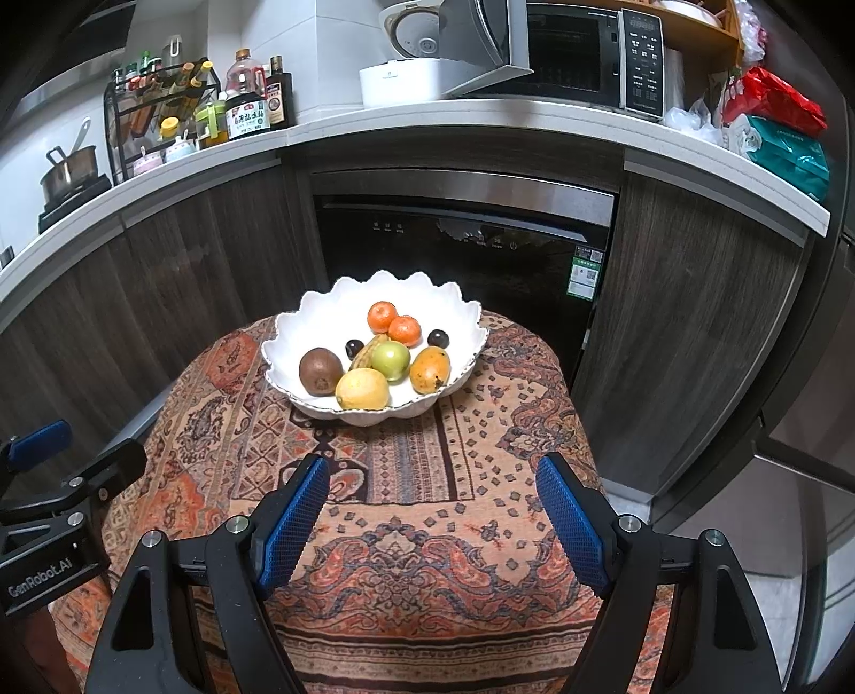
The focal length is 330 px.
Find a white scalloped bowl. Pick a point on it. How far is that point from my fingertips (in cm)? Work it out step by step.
Where the fingertips would meet: at (434, 458), depth ≈ 12.9 cm
White scalloped bowl: at (331, 319), depth ≈ 48.5 cm
Forward = object depth − fingertip depth = 48.5 − 12.9 = 35.6 cm
Right of the fingertips ≈ -15.6 cm
Down from the fingertips ≈ -11.0 cm
Total distance = √(forward² + right² + down²) = √(35.6² + (-15.6)² + (-11.0)²) = 40.4 cm
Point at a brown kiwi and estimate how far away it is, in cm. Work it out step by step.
Location: (321, 369)
Edge pixels: (309, 393), (329, 350)
Span in pixels = √((329 − 309)² + (393 − 350)²) = 47 px
Real span ≈ 5.7 cm
Depth = focal length × real span / span in pixels = 330 × 5.7 / 47 = 40.0 cm
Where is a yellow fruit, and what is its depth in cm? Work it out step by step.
Location: (363, 388)
Edge pixels: (335, 388), (388, 388)
Span in pixels = 388 − 335 = 53 px
Real span ≈ 5.7 cm
Depth = focal length × real span / span in pixels = 330 × 5.7 / 53 = 35.5 cm
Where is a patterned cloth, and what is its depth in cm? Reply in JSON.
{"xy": [434, 577], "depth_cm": 24.0}
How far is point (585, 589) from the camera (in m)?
0.214
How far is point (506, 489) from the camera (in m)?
0.301
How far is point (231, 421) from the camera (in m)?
0.376
